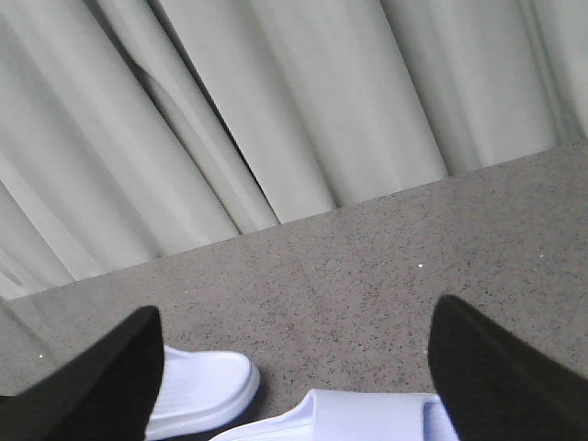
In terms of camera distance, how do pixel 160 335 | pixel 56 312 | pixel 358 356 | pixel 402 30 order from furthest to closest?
pixel 56 312 → pixel 402 30 → pixel 358 356 → pixel 160 335

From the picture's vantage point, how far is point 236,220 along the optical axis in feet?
2.443

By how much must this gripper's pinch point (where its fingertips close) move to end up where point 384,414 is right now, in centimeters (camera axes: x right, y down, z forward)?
(5.9, 10.8, 19.4)

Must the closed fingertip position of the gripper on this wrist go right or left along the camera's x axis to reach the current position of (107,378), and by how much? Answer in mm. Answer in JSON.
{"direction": "left", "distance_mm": 35}

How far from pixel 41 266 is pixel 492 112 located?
0.832 metres

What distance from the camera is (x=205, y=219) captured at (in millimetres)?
741

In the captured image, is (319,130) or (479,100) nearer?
(479,100)

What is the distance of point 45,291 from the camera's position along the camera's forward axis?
0.901 metres

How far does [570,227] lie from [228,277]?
1.399 ft

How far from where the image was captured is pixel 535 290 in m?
0.402

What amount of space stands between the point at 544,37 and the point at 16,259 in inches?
37.16

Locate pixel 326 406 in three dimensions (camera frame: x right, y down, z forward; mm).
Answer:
(21, 139, 322)

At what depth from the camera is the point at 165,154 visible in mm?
690

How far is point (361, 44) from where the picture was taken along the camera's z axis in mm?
549

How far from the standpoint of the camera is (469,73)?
0.552 metres

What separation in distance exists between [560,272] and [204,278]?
462 mm

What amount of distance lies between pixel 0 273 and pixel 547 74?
3.305 feet

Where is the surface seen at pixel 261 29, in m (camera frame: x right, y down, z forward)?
(-0.047, -0.237, 0.592)

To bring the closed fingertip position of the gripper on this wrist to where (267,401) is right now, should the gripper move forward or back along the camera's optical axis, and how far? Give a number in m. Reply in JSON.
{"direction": "forward", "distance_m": 0.305}

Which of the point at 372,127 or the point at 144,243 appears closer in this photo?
the point at 372,127

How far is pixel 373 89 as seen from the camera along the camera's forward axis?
575mm

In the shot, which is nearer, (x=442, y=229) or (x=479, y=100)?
(x=442, y=229)

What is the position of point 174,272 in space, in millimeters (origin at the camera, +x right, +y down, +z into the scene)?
(-200, 100, 732)

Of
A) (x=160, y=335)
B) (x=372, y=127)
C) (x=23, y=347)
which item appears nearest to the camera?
(x=160, y=335)

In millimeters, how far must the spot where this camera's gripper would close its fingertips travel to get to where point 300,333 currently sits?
378

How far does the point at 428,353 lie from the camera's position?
11.8 cm
